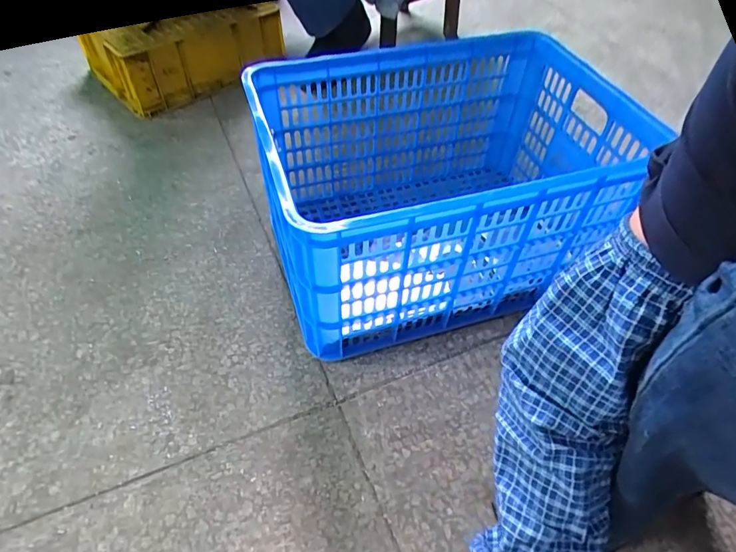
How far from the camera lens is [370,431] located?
572 millimetres

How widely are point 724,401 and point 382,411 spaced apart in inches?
17.10

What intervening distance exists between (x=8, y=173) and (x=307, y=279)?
75.0 cm

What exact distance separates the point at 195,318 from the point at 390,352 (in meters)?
0.29

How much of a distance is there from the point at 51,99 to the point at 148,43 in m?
0.25

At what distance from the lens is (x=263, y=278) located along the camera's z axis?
28.74 inches

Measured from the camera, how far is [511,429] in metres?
0.36

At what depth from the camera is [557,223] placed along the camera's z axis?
1.848 ft

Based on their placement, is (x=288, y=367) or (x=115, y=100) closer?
(x=288, y=367)

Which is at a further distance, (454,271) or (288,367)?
(288,367)

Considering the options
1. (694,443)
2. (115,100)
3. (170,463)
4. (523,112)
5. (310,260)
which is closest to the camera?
(694,443)

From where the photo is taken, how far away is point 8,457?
0.54 meters

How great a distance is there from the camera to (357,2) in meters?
1.28

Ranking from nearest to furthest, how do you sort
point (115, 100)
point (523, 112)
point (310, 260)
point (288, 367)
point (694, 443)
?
point (694, 443)
point (310, 260)
point (288, 367)
point (523, 112)
point (115, 100)

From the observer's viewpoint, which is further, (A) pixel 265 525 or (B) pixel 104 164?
(B) pixel 104 164

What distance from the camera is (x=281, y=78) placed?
650 mm

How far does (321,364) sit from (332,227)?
0.26 metres

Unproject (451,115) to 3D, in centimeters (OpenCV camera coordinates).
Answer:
(14.5, -27.9, 79.5)

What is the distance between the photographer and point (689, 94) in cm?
112.4

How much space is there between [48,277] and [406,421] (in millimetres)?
584

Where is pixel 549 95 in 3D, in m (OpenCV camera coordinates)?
(0.293, -0.292, 0.740)

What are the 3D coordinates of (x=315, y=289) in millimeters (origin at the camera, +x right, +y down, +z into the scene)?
(-59, 15, 513)

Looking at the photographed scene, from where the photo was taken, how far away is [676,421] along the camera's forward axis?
23.9 centimetres
